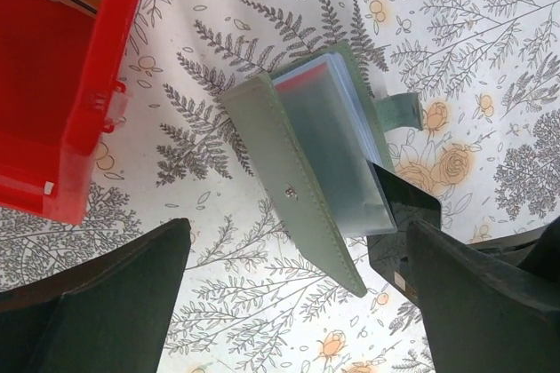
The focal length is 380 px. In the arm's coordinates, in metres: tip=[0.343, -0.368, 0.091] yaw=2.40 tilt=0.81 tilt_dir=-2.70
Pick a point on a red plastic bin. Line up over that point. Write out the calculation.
Red plastic bin: pixel (23, 56)
Spot straight below the gripper: (247, 191)
Gap right in the image: about -0.107 m
Gap up in the image: about 0.070 m
Image right, in the arm's axes = (cos(yaw), sin(yaw)) = (cos(2.40), sin(2.40)) = (-0.737, 0.675)
Image up, in the arm's axes = (-sin(yaw), cos(yaw)) = (-0.675, -0.737)
Move = gap right * image right + gap up * image up = -0.107 * (-0.737, 0.675) + 0.070 * (-0.675, -0.737) = (0.032, -0.124) m
Target = tip + move = (0.343, -0.368) + (0.032, -0.124) = (0.375, -0.492) m
Length of the move = sqrt(0.032^2 + (-0.124)^2) = 0.128 m
Lined up to begin with (within 0.02 m)? 0.128 >= 0.02, so no
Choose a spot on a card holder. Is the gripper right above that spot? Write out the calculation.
Card holder: pixel (240, 98)
Spot straight below the gripper: (247, 191)
Gap right in the image: about -0.011 m
Gap up in the image: about 0.052 m
Image right, in the arm's axes = (cos(yaw), sin(yaw)) = (cos(2.40), sin(2.40)) = (-0.737, 0.675)
Image up, in the arm's axes = (-sin(yaw), cos(yaw)) = (-0.675, -0.737)
Move = gap right * image right + gap up * image up = -0.011 * (-0.737, 0.675) + 0.052 * (-0.675, -0.737) = (-0.027, -0.046) m
Target = tip + move = (0.343, -0.368) + (-0.027, -0.046) = (0.316, -0.414) m
Length of the move = sqrt((-0.027)^2 + (-0.046)^2) = 0.053 m
Lined up (within 0.02 m)? 0.053 >= 0.02, so no
